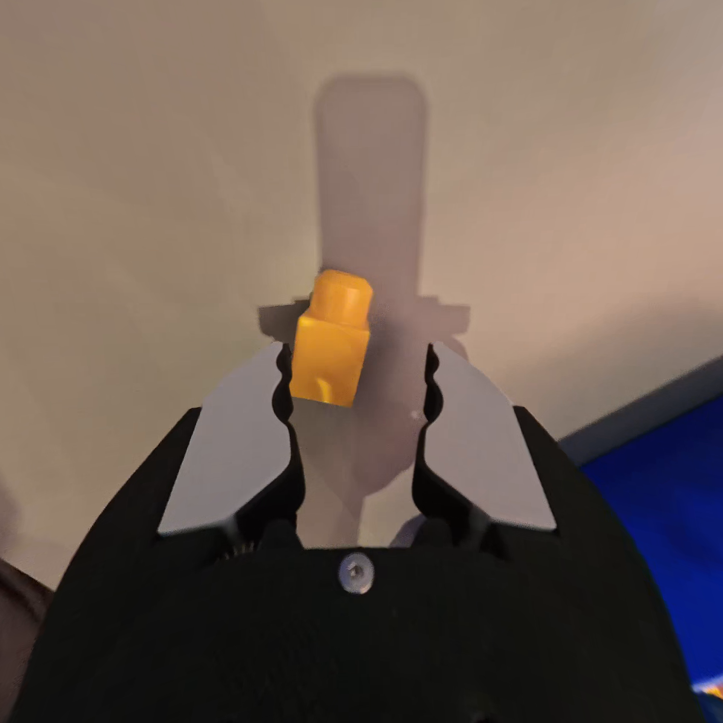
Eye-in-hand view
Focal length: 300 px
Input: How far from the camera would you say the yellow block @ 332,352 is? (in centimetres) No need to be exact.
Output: 14 cm
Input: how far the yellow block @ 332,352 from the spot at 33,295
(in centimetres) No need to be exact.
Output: 16 cm
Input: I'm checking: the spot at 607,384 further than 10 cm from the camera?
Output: Yes
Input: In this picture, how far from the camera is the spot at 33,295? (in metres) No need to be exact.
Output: 0.15 m
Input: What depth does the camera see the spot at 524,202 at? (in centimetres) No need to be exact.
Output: 14 cm
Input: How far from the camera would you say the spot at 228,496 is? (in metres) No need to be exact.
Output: 0.07 m
